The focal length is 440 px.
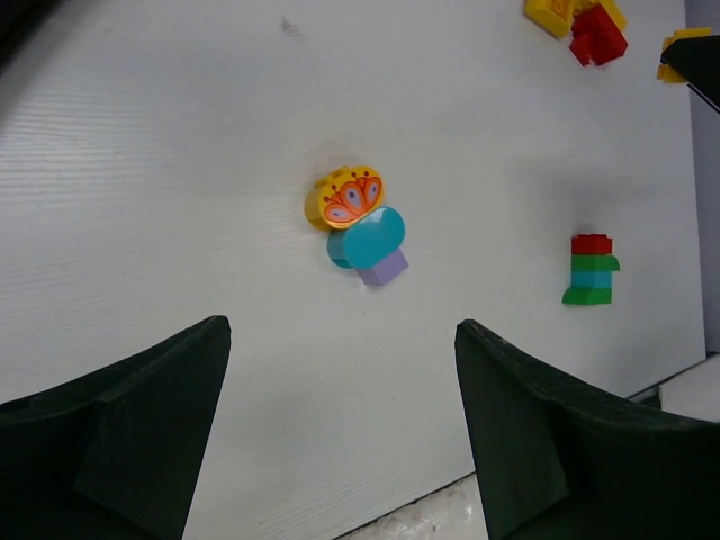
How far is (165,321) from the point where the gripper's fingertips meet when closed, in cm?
21.4

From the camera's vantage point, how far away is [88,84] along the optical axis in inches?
11.46

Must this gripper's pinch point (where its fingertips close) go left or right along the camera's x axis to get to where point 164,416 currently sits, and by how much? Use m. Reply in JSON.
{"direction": "left", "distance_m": 0.038}

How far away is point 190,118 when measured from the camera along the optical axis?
32.2 centimetres

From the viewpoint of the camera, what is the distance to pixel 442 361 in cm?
43.6

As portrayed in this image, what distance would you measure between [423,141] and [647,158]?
0.374 metres

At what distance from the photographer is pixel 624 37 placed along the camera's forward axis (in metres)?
0.560

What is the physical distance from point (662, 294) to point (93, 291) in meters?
0.688

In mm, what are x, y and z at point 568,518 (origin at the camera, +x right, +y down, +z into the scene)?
(35, 40, 72)

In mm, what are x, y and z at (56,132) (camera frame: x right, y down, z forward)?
(-195, -94, 284)

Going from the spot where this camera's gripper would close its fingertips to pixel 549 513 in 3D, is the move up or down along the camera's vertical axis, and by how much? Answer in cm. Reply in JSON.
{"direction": "down", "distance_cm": 2.5}

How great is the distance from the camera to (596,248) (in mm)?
495

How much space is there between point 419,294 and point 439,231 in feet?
0.214

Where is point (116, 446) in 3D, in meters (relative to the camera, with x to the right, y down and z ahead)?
(-0.044, 0.031, 0.080)

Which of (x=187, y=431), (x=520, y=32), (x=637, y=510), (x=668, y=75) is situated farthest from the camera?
(x=520, y=32)

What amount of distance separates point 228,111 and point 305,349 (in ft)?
0.647

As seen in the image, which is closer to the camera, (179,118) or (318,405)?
(179,118)

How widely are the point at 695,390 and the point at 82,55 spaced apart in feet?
2.785

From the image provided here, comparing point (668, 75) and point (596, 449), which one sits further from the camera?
point (668, 75)

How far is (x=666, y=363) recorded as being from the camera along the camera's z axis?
622 millimetres

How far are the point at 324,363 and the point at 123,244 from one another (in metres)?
0.181

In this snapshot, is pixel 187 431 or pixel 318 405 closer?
pixel 187 431

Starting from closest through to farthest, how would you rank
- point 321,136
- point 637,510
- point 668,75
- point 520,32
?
point 637,510
point 668,75
point 321,136
point 520,32

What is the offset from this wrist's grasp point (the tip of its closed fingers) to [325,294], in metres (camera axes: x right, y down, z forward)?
(-0.020, -0.002, 0.226)

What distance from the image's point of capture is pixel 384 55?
1.298ft

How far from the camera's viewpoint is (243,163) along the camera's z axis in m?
0.340

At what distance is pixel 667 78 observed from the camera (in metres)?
0.282
